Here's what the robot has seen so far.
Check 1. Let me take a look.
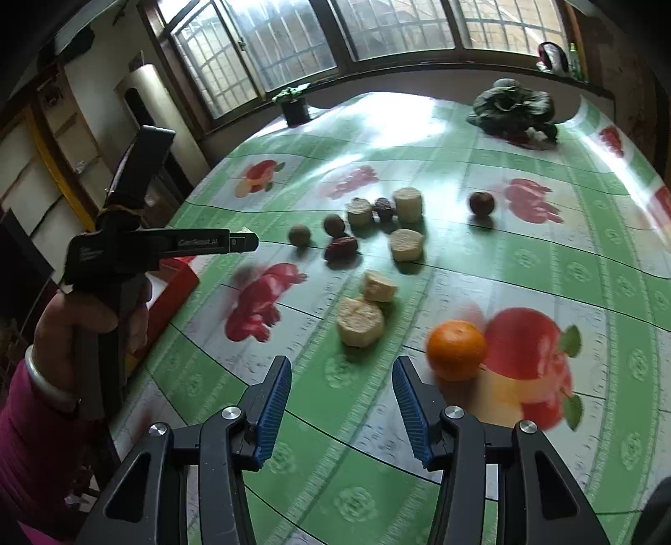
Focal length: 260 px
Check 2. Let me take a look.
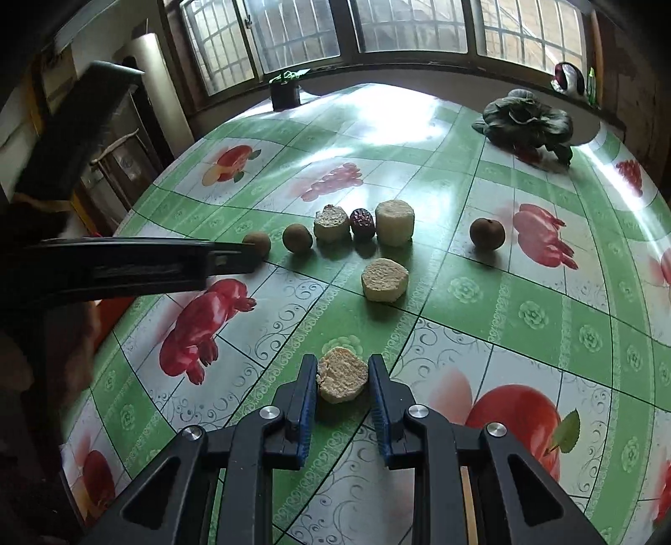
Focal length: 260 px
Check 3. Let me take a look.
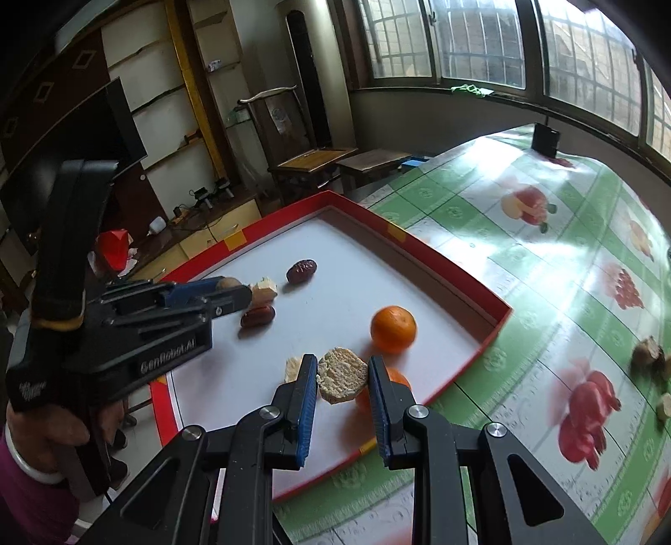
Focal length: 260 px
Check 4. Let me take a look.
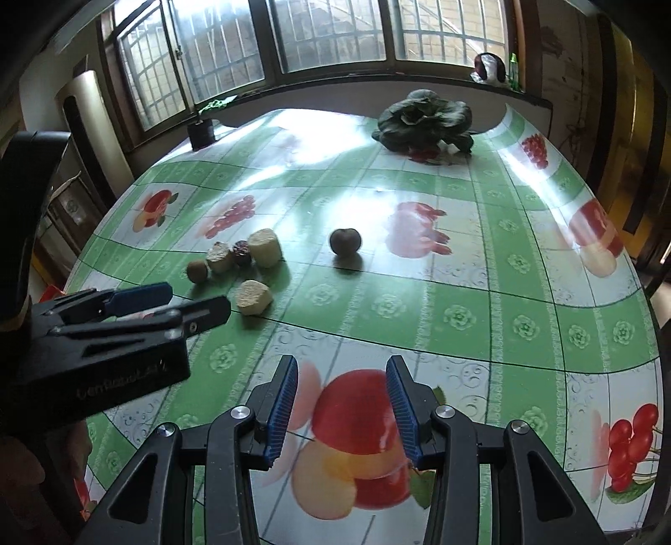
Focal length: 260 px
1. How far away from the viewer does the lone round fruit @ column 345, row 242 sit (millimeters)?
198 mm.
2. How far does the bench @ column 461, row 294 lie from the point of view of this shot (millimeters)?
174 mm.
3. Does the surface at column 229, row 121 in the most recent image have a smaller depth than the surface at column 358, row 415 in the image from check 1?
No.
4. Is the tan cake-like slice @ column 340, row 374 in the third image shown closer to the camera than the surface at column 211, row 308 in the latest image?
Yes.
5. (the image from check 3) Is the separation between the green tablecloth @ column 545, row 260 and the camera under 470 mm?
Yes.
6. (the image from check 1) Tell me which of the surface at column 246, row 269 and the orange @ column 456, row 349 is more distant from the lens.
The surface at column 246, row 269.
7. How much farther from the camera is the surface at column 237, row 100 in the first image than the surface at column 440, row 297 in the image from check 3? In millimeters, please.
1275 mm.
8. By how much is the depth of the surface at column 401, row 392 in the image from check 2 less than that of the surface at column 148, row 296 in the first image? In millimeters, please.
67 mm.
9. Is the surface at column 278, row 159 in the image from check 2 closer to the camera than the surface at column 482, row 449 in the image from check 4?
No.
